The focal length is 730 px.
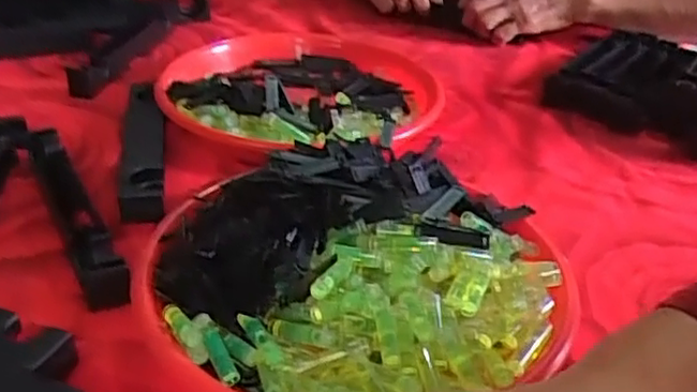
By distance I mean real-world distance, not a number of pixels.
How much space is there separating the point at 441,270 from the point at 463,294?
0.019 meters

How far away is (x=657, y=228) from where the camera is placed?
1.783 ft

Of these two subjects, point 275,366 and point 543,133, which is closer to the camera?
point 275,366

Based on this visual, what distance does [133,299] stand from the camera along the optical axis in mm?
421

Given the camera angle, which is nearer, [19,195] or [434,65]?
[19,195]

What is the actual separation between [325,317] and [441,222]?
0.327 feet

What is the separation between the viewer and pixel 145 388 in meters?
0.380

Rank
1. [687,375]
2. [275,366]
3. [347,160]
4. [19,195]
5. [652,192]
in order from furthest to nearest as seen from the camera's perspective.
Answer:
[652,192]
[19,195]
[347,160]
[275,366]
[687,375]

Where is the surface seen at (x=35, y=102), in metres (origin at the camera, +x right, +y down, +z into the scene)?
(-0.272, -0.082, 0.638)

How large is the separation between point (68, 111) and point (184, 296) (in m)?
0.301

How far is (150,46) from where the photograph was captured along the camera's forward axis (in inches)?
31.58

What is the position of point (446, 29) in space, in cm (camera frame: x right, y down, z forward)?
(11.7, -19.8, 87.4)

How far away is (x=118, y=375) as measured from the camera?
39.3 cm

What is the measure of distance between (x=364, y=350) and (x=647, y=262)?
0.239 metres

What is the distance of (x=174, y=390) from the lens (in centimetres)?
37.3

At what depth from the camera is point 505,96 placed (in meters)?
0.737

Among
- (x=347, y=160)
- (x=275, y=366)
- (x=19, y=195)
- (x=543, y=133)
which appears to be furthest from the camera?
(x=543, y=133)

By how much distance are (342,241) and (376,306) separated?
0.175ft

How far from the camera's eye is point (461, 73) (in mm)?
788

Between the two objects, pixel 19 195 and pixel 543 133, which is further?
pixel 543 133

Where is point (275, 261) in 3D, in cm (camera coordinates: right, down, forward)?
(-4.1, 3.7, 40.8)

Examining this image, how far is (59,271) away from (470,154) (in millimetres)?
339

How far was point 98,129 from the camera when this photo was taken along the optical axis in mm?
625
